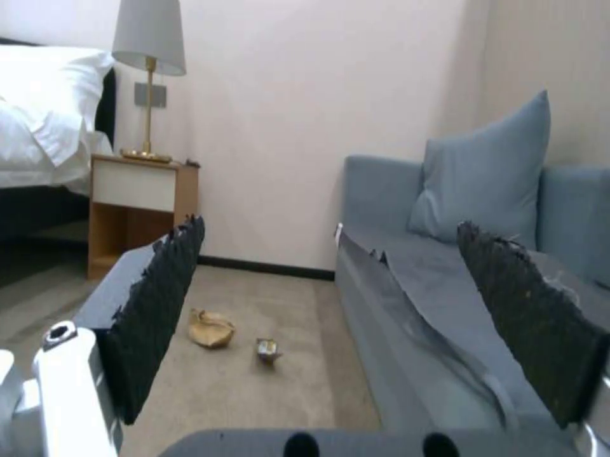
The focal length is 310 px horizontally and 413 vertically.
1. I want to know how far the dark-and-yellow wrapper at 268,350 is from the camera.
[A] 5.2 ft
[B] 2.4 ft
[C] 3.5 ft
C
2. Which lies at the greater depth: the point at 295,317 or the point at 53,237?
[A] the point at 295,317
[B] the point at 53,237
B
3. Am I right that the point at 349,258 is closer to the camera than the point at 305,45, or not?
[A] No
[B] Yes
B
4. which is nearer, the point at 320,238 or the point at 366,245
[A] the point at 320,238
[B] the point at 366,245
B
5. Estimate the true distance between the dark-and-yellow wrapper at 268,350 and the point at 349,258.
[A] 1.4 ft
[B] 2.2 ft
A
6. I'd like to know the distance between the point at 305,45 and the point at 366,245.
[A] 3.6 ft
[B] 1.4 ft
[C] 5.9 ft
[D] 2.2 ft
A
